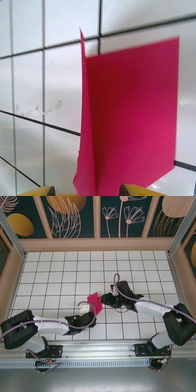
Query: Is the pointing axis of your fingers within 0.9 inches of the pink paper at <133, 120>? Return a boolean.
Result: False
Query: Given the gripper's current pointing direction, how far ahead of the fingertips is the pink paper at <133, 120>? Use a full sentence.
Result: The approach depth from the fingertips to the pink paper at <133, 120> is about 3.3 inches.
